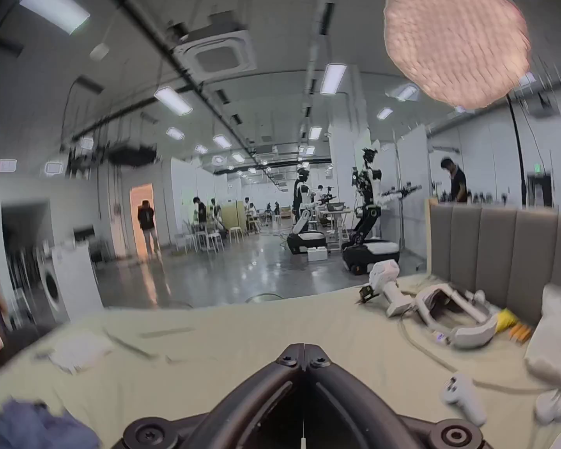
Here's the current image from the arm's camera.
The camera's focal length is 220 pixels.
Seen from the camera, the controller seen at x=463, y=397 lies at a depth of 21 cm.
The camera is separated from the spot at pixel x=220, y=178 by 738 cm.
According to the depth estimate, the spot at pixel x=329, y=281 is 240 cm from the camera.
